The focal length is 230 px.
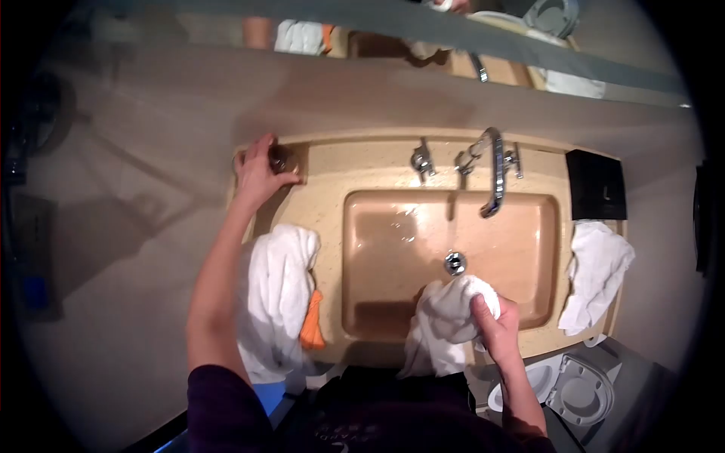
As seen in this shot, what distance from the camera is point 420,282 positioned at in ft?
1.951

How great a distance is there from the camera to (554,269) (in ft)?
1.468

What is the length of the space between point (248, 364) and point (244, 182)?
1.376 feet

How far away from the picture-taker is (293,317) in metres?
0.418

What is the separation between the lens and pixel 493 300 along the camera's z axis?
0.270 m

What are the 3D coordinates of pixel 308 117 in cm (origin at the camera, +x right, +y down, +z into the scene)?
(-10.3, -21.8, 45.1)

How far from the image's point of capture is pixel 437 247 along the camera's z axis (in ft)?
1.939

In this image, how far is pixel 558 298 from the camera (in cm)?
41.8

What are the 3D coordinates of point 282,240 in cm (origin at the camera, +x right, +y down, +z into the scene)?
(-14.9, 4.0, 45.0)

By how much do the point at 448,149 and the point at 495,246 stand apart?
305 millimetres

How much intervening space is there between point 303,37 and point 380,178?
0.423 meters

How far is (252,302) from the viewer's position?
401mm

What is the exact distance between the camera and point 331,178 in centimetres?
53.9

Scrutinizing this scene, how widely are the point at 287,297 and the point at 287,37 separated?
61.5 cm

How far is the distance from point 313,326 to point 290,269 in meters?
0.160

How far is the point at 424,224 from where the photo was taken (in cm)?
60.1

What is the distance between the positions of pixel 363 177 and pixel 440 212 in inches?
9.11

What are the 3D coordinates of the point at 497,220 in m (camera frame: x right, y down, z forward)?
(0.394, 0.001, 0.565)
